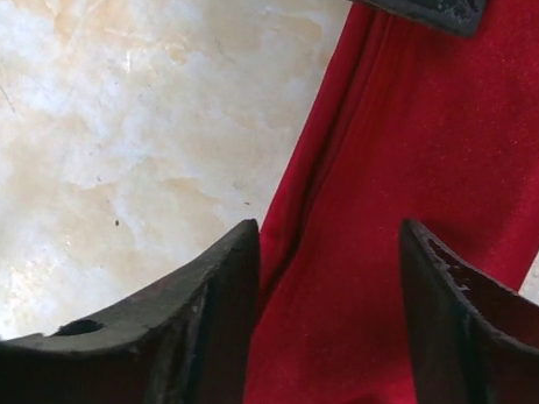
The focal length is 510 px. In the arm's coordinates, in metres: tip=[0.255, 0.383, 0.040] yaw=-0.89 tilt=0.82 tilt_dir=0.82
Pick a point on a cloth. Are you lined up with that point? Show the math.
Cloth: pixel (453, 127)
Going straight down, the gripper lands at: (339, 217)
Gap right in the image ≈ 0.037 m
Gap up in the image ≈ 0.031 m
Image right, in the arm's axes = (cos(yaw), sin(yaw)) = (cos(-0.89), sin(-0.89)) = (0.629, -0.777)
Image up, in the arm's axes = (-sin(yaw), cos(yaw)) = (0.777, 0.629)
Move = gap right × image right + gap up × image up = 0.037 × (0.629, -0.777) + 0.031 × (0.777, 0.629) = (0.047, -0.009) m
Target = tip + move = (0.255, 0.383) + (0.047, -0.009) = (0.302, 0.374) m
Distance to move = √(0.047² + (-0.009)²) = 0.048 m
Lined up (within 0.02 m)? 0.048 ≥ 0.02, so no
